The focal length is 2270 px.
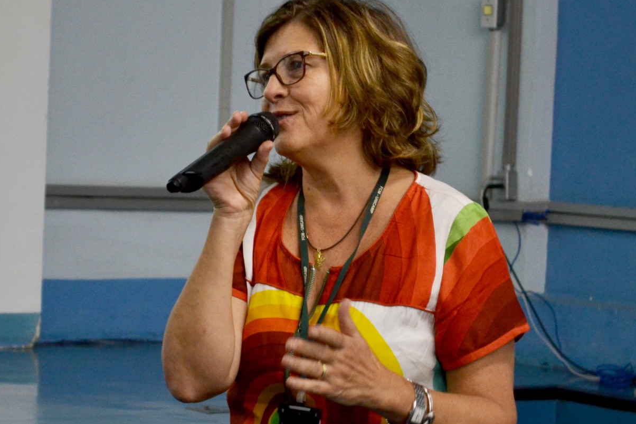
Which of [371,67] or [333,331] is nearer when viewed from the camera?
[333,331]

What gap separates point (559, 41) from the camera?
1022 cm

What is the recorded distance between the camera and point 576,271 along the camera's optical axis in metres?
9.92

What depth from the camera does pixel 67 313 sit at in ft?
33.0

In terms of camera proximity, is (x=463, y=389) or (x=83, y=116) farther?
(x=83, y=116)

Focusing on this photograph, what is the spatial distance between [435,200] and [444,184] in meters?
0.08

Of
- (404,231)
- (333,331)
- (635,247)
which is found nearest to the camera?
(333,331)

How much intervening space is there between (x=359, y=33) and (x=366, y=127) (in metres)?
0.14

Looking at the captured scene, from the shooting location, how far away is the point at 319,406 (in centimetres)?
309

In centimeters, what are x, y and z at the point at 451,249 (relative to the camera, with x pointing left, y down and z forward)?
(-18, 5, 313)

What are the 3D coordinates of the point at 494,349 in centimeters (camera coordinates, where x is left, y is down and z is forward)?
(-24, 19, 305)

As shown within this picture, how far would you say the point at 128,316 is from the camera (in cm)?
1035

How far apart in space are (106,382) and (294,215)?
453cm

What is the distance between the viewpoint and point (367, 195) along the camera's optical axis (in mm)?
3356

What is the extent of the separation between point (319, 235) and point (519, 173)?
7006 millimetres

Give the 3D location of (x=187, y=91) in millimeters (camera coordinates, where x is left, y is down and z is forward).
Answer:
(620, -575, 10790)

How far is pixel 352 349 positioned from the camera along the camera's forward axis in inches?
107

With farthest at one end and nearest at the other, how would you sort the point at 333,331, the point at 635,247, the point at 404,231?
1. the point at 635,247
2. the point at 404,231
3. the point at 333,331

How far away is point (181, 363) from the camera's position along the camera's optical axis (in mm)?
3245

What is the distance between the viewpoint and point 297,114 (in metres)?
3.25

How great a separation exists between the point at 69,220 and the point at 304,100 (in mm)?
7029

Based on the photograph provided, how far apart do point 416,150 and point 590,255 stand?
6515mm

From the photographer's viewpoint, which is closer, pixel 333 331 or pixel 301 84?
pixel 333 331
